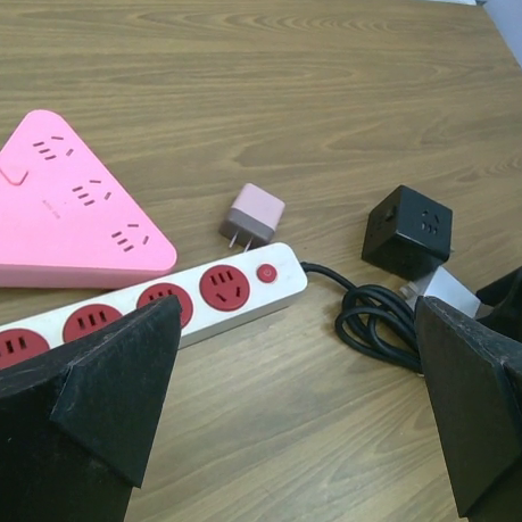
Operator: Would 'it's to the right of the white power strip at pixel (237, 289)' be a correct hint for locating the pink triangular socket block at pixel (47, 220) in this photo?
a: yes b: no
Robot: b
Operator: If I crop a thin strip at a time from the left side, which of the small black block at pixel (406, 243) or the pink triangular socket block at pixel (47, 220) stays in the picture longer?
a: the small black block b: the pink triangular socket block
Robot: a
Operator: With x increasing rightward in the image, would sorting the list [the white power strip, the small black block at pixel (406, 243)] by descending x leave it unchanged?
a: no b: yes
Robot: a
